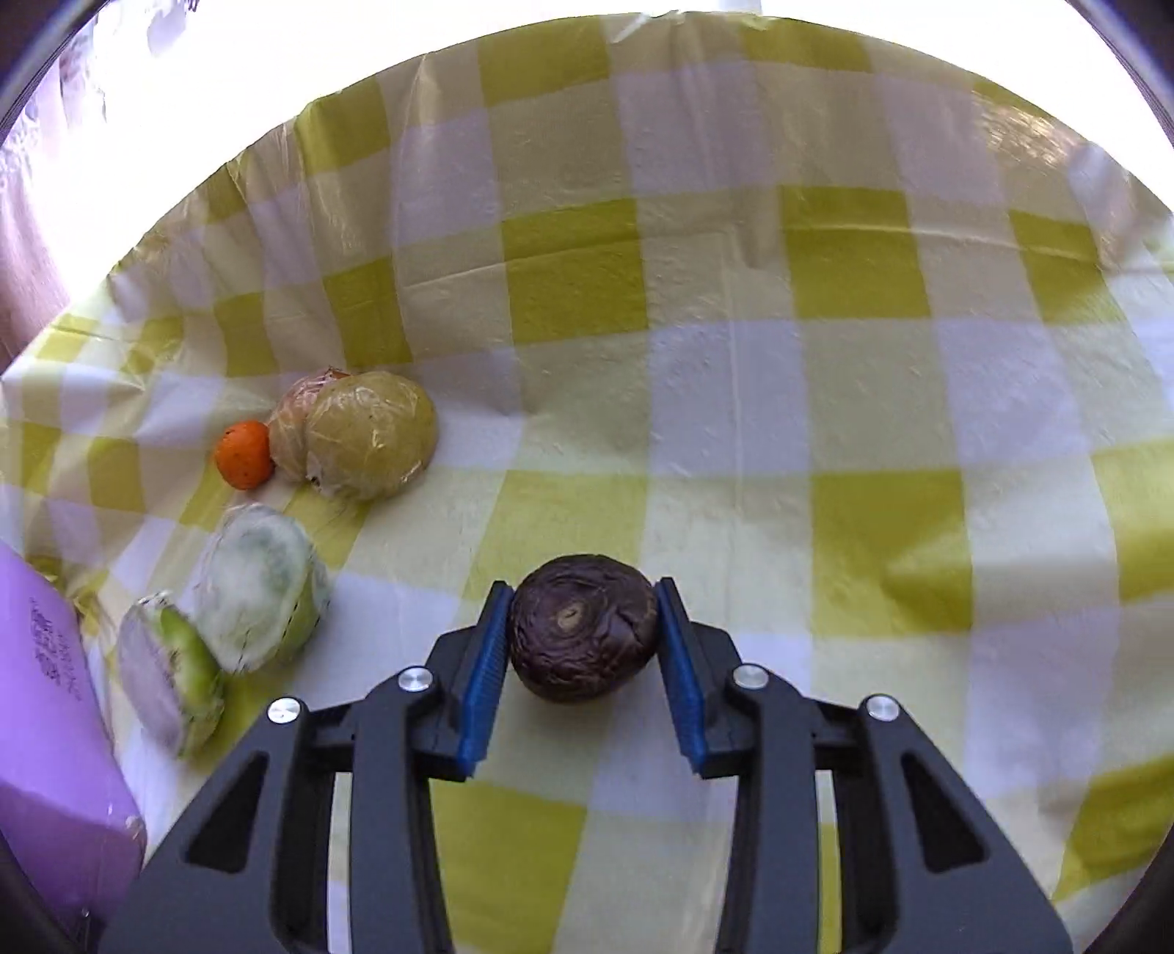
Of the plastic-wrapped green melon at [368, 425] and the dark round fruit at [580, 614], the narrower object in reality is the dark round fruit.
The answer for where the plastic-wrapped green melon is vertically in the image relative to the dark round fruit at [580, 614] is up.
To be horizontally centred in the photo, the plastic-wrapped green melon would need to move right.
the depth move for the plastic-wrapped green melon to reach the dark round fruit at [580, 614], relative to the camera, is closer
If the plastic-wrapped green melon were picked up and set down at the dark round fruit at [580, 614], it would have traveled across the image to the right.
